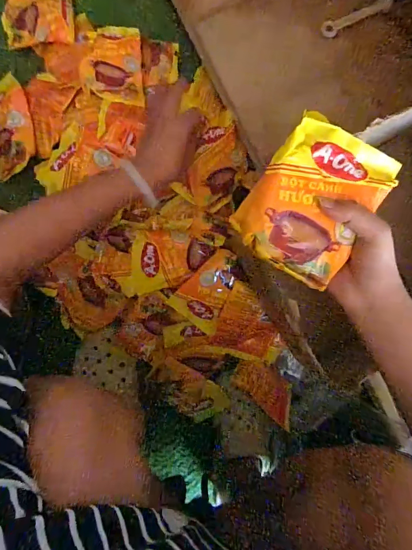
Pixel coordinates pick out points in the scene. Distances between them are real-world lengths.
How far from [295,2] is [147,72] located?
248 millimetres

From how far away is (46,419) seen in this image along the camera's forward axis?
21.27 inches

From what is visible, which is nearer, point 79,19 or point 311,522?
point 311,522

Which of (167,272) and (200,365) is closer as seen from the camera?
(167,272)

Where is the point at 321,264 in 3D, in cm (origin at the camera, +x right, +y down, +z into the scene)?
(10.1, -0.9, 30.6)

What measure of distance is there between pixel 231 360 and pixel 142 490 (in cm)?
25.2

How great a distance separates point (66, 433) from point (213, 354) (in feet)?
0.858

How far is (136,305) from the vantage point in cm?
54.6

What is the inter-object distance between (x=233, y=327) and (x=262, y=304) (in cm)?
6.4

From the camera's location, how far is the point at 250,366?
1.973 feet

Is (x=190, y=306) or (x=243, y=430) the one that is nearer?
(x=190, y=306)

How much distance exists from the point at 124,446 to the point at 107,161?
44.9 cm

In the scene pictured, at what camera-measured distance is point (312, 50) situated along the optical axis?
55.5 centimetres

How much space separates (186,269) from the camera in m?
0.522

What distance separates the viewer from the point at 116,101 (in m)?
0.534

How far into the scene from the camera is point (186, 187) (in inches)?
21.70

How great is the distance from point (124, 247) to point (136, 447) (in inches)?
13.03

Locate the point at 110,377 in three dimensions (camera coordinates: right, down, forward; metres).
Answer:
(-0.158, 0.170, 0.577)

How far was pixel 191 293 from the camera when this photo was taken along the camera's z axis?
533mm

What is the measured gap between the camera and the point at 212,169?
0.552 m

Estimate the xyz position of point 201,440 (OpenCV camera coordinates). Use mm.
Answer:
(-8, 292, 618)
